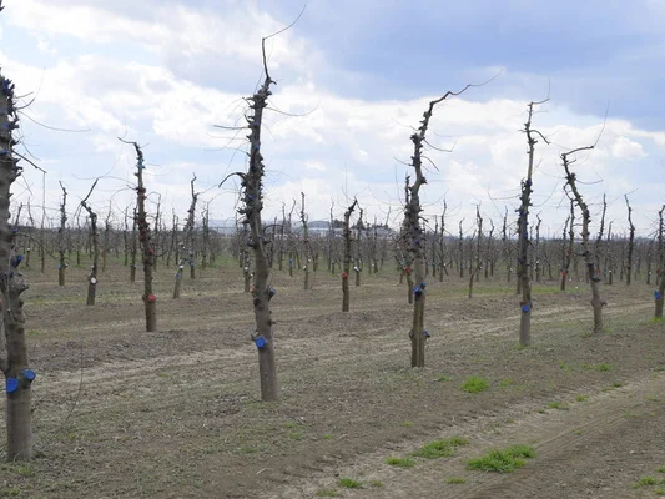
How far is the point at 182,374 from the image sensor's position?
1453 centimetres

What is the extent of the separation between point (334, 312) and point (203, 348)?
9.40 metres

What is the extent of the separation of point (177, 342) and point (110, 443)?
11.1m

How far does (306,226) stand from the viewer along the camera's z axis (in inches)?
1584

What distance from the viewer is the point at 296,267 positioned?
6902cm

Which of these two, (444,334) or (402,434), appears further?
(444,334)

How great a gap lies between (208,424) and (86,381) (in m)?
6.38

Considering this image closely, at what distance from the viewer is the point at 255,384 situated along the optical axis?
1257 cm

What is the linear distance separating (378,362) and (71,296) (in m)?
19.8

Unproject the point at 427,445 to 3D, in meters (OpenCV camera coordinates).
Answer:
(1.11, 2.30, 7.68)

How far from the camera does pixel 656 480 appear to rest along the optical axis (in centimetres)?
664

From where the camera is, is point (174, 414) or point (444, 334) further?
point (444, 334)

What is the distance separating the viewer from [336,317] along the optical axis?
24517 mm

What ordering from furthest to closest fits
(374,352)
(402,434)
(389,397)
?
1. (374,352)
2. (389,397)
3. (402,434)

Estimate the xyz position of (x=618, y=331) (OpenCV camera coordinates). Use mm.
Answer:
(8447, 2418, 19288)

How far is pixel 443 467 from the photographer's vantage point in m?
7.09

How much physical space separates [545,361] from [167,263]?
4406 centimetres

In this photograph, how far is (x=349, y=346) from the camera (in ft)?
65.0

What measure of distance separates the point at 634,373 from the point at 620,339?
184 inches

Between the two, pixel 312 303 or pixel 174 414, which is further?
pixel 312 303

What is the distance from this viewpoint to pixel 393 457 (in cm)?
729

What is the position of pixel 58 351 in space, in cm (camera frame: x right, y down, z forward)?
(-668, 248, 1612)

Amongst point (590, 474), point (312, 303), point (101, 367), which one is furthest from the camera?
point (312, 303)
